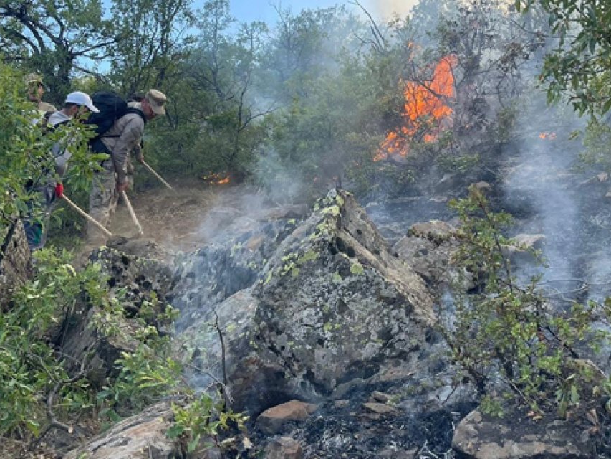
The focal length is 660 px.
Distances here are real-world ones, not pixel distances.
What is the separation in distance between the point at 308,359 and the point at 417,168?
19.2 feet

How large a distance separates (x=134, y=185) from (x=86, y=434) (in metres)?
7.39

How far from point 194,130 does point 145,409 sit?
27.4 feet

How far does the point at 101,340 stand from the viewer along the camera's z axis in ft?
15.5

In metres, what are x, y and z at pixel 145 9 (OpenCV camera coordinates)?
(-2.75, -3.80, 11.59)

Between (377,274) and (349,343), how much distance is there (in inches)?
19.2

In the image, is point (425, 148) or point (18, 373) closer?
point (18, 373)

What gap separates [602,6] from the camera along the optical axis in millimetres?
3365

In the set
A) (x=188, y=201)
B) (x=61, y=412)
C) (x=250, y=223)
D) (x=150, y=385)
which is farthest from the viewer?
(x=188, y=201)

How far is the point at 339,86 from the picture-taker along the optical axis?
421 inches

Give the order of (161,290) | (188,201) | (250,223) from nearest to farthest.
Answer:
(161,290)
(250,223)
(188,201)

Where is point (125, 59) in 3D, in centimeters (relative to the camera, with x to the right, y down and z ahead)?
(-311, -294, 1164)

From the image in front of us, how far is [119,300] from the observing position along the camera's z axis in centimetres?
526

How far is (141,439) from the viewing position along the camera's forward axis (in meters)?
3.17

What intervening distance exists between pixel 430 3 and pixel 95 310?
25167 mm

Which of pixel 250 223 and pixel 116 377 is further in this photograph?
pixel 250 223

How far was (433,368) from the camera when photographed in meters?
4.23

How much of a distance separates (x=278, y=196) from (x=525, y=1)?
22.9 feet

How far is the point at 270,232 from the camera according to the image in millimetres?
5745

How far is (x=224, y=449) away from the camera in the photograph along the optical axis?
361 centimetres

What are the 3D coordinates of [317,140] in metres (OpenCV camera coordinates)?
(0.20, -1.39, 10.25)

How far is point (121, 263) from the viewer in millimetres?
5878
